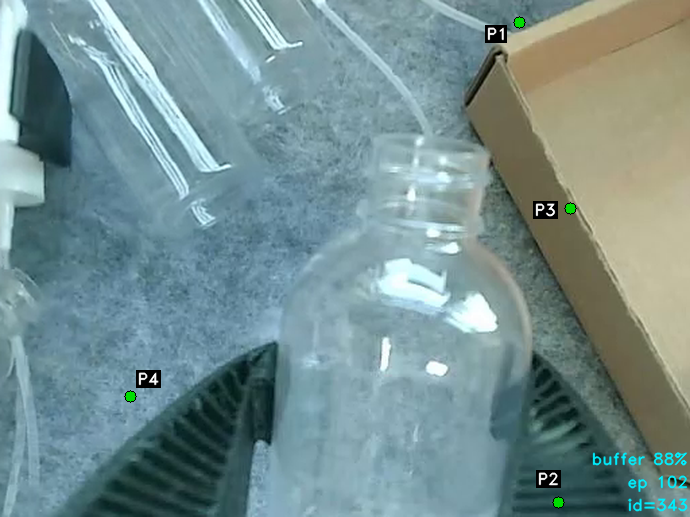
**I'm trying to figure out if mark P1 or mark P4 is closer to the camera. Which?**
It looks like mark P4 is nearer.

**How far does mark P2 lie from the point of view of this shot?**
8.7 centimeters or so.

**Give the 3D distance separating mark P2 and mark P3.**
Around 11.4 centimeters.

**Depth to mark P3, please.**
Estimated at 18.3 centimeters.

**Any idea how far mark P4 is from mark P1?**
About 20.1 centimeters.

